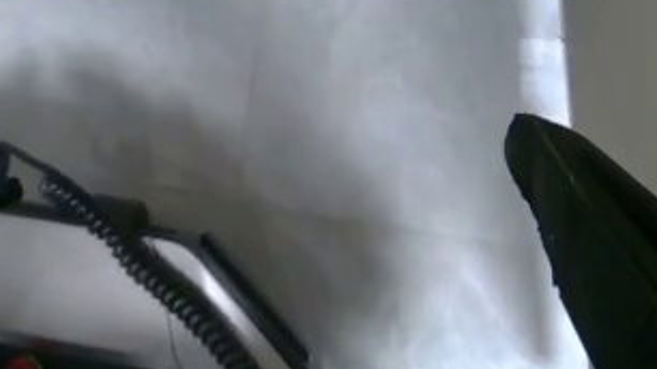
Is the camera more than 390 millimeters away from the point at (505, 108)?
yes
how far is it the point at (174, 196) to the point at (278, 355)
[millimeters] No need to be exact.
271
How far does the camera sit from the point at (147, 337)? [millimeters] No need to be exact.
505
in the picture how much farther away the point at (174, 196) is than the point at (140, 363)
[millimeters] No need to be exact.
245
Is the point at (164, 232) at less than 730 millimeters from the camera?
yes
